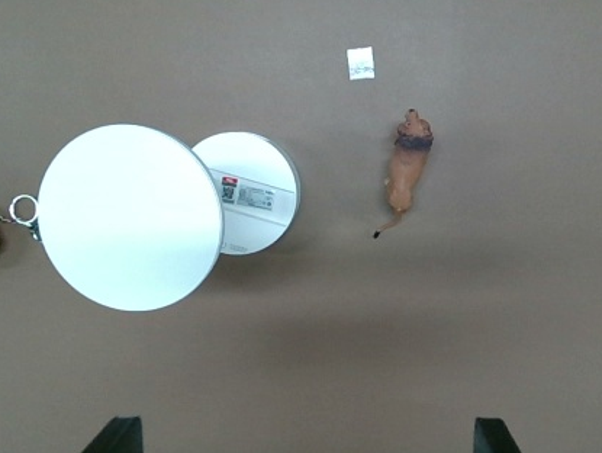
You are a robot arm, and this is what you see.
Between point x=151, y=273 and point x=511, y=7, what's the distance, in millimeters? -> 411 mm.
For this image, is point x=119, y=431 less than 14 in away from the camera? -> Yes.
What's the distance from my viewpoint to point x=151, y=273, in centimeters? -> 36.0 cm.
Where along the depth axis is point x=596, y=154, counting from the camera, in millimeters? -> 532 mm.
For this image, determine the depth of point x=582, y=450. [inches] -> 22.8 in.
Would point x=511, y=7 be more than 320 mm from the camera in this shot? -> Yes.
